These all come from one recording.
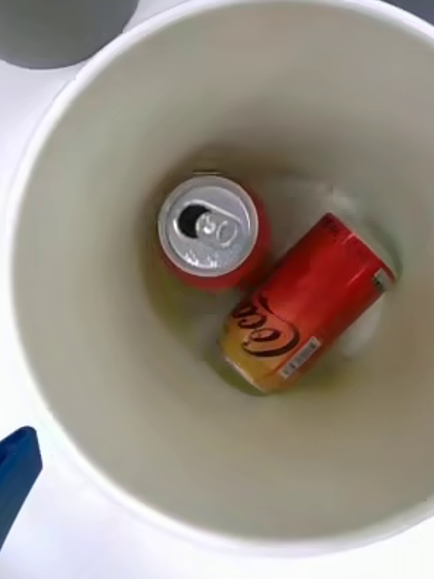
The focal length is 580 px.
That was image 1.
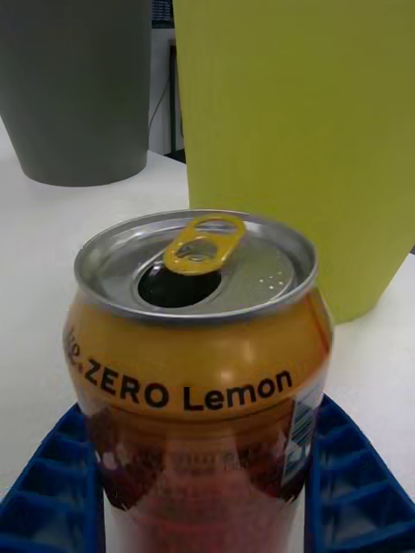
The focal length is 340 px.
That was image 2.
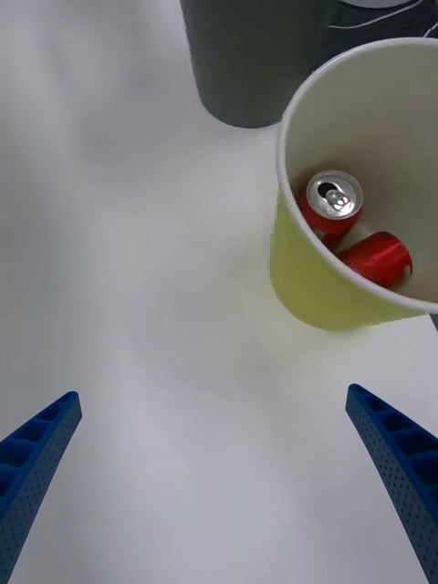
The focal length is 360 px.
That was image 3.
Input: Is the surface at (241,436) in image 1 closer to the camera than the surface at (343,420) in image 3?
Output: yes
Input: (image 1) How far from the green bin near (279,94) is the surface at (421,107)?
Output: 7.1cm
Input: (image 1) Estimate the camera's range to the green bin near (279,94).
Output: 27.4cm
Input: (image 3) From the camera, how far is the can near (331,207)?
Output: 35.3cm
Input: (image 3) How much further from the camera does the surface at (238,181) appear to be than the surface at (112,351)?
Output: 6.7cm
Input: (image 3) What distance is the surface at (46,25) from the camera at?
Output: 57.1cm
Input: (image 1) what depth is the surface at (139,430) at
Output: 26.3cm
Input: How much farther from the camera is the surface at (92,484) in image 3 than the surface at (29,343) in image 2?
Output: 17.5cm
